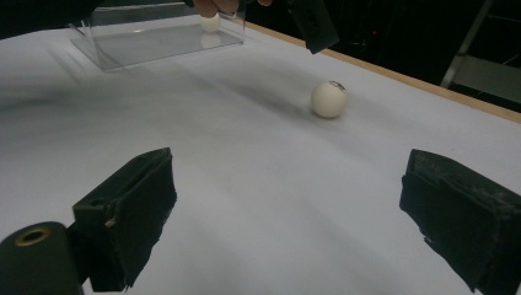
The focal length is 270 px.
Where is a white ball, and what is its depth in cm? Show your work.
Pixel: (329, 94)
Opposite edges: (311, 99), (347, 99)
Size in pixels = 347 − 311 = 36 px
True size ≈ 3.7 cm
Depth = focal length × true size / size in pixels = 270 × 3.7 / 36 = 27.8 cm
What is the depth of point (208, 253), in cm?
16.2
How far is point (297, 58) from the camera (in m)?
0.458
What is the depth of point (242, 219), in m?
0.185
